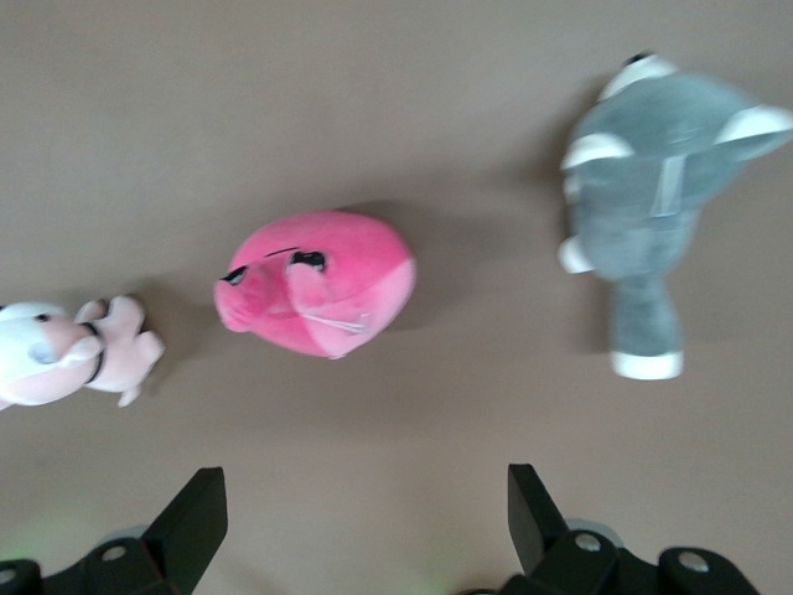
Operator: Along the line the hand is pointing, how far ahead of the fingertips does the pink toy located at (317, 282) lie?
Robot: 21.1 centimeters.
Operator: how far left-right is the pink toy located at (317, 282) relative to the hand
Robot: 5.0 centimeters to the left.
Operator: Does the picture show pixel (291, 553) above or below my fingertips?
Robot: Below.
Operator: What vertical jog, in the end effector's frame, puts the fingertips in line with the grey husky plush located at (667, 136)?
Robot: 15.0 centimeters up.
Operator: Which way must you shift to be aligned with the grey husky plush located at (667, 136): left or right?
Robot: Right.
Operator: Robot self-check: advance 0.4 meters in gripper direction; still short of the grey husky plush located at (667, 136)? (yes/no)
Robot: No.
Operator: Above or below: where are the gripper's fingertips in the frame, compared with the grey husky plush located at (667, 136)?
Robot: Below.
